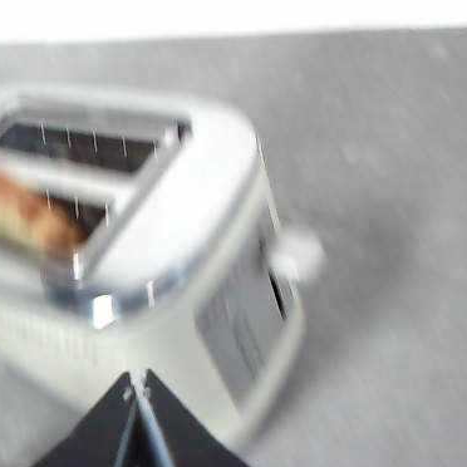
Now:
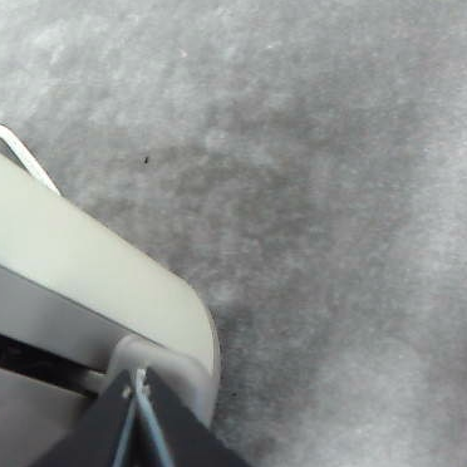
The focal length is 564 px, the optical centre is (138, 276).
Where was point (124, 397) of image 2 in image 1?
on the gripper
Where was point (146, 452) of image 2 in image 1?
on the gripper
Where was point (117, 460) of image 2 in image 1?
on the gripper
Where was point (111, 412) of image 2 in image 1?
on the gripper
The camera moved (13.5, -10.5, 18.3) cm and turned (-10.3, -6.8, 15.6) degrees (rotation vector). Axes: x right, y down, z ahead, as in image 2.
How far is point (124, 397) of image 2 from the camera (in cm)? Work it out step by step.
Match in image 1: it moves with the camera, so can't triangulate
Depth ≈ 11.3 cm
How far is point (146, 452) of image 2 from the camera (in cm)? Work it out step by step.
Match in image 1: it moves with the camera, so can't triangulate
Depth ≈ 10.9 cm
